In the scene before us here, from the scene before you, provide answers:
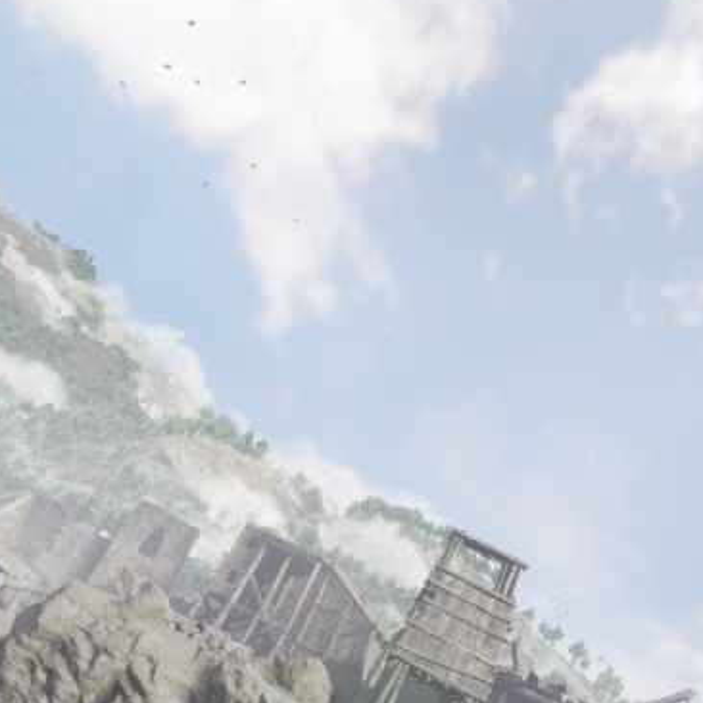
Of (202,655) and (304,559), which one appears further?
(304,559)

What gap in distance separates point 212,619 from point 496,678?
2390 centimetres

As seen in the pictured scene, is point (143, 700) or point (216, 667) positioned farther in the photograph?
point (216, 667)

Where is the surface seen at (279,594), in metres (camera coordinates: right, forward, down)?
(-5.25, 42.78, 18.21)

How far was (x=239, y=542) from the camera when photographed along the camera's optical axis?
144 feet

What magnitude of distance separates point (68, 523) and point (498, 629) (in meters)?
44.9

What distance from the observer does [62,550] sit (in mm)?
52763

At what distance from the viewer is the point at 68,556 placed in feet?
173

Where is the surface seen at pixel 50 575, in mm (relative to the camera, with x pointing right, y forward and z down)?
(-26355, 51632, 20175)

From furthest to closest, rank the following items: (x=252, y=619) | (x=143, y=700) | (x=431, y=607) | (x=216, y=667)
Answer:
(x=252, y=619) > (x=431, y=607) > (x=216, y=667) > (x=143, y=700)

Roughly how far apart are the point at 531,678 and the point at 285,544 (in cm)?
2154

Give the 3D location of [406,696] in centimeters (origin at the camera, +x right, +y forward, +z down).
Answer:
(284, 2942, 1806)

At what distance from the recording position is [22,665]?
14908 mm

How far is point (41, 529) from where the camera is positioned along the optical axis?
246 feet

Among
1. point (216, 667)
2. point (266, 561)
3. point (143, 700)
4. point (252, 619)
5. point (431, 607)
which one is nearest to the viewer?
point (143, 700)

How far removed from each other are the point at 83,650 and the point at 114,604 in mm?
2105

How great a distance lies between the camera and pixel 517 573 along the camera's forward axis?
77.0 feet

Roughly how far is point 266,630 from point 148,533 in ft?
58.1

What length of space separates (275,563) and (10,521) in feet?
62.4

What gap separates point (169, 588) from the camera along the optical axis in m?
54.8

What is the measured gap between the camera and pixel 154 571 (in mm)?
51888

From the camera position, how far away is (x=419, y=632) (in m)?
21.8

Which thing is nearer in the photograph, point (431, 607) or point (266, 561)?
point (431, 607)
